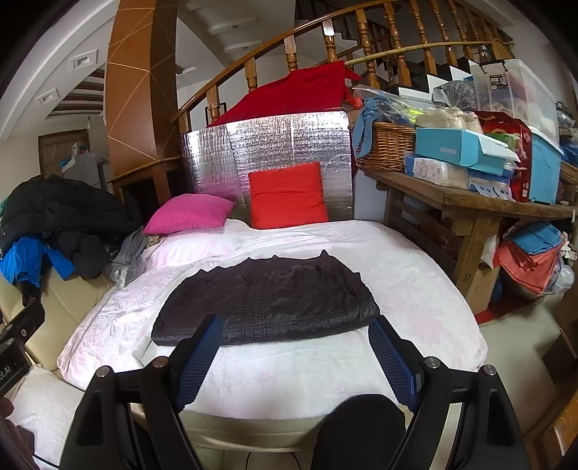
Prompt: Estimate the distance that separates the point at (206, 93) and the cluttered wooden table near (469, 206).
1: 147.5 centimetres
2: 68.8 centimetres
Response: 1

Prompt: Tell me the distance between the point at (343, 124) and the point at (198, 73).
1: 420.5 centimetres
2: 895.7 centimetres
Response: 1

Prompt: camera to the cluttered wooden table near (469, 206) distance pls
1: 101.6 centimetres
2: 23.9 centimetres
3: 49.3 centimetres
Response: 3

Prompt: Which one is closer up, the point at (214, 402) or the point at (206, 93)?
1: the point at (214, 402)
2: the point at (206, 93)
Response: 1

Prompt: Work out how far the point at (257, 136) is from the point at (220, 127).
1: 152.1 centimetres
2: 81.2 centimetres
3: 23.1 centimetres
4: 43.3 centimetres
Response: 3

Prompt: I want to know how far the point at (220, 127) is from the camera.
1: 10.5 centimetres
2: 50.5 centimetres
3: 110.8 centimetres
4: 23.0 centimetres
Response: 3

